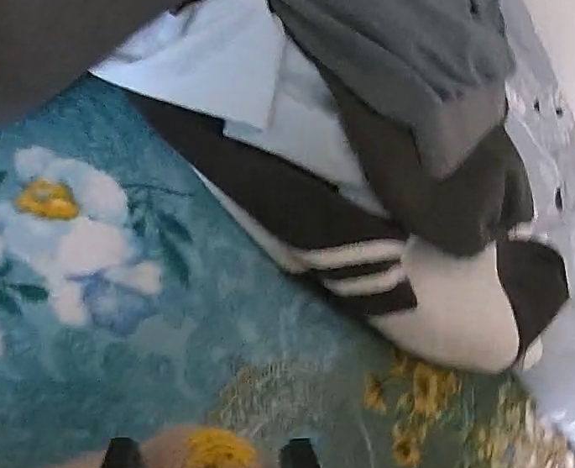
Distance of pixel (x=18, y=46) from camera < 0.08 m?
no
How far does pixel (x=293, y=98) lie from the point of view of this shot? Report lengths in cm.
~28.2 cm
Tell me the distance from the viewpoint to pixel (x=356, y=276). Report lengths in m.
~0.302 m
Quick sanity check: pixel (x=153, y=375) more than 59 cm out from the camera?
no
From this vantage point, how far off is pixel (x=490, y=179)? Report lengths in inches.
~12.7 in
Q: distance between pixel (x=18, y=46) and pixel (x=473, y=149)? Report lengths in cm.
~27.0 cm
